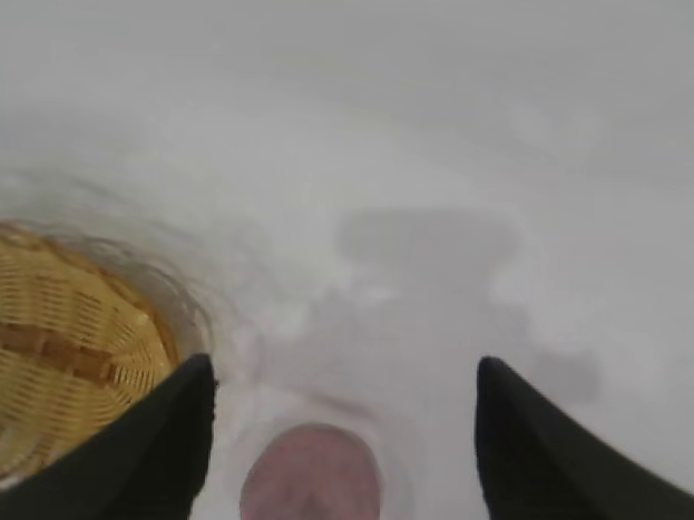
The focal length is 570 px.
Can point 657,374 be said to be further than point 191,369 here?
Yes

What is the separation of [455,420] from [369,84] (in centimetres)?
18.6

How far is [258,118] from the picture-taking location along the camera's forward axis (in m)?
0.32

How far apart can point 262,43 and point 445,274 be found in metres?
0.17

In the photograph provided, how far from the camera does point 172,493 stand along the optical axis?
96 mm

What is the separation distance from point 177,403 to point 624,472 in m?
0.07

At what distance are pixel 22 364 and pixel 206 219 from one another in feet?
0.40

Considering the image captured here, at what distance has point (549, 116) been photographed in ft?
0.98

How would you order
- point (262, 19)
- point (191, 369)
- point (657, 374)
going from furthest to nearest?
1. point (262, 19)
2. point (657, 374)
3. point (191, 369)

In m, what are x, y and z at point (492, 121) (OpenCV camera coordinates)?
(0.078, -0.074, 0.304)

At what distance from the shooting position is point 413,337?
0.30m

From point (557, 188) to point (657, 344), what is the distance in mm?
90

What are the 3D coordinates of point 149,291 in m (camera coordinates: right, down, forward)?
(-0.111, 0.017, 0.322)

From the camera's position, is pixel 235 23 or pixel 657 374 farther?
pixel 235 23

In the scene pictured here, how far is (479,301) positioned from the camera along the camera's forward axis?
29.6 centimetres

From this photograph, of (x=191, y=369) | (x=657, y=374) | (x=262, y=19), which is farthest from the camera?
(x=262, y=19)

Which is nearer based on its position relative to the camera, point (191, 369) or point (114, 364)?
point (191, 369)

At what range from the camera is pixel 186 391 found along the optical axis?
102mm

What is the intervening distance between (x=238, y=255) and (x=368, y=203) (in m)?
0.08

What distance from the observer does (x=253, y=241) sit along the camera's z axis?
1.040ft

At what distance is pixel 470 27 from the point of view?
310mm

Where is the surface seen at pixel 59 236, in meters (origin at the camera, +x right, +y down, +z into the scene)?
(-0.166, -0.014, 0.333)

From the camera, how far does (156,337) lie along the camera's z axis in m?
0.29
